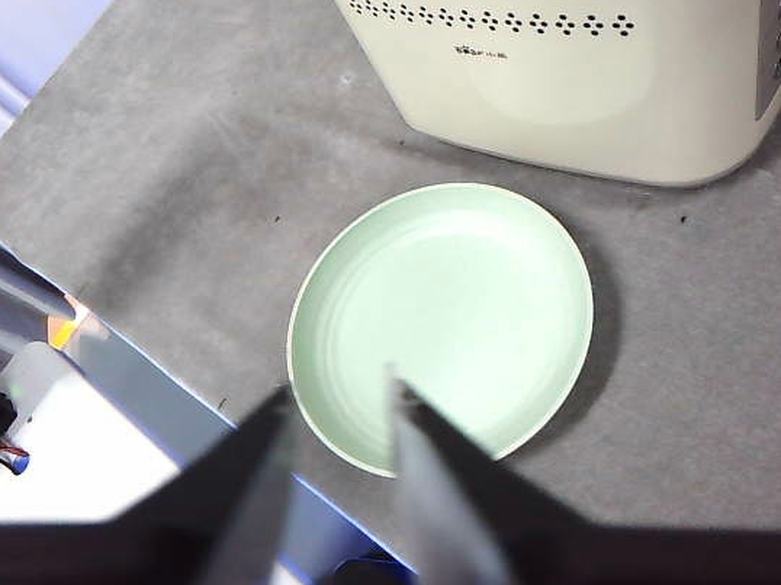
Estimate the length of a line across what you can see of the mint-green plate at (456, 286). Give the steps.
Actual size: about 19.2 cm
Edge pixels: (288, 351), (592, 299)
Size in pixels = sqrt((592 - 288)^2 + (351 - 299)^2) = 308 px
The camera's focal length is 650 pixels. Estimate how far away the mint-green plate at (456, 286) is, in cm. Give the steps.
Distance = focal length * actual size / size in pixels = 650 * 19.2 / 308 = 40.5 cm
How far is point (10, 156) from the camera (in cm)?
79.3
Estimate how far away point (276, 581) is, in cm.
39.9
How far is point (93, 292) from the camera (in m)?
0.602
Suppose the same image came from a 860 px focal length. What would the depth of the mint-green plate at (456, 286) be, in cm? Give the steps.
Distance = focal length * actual size / size in pixels = 860 * 19.2 / 308 = 53.6 cm
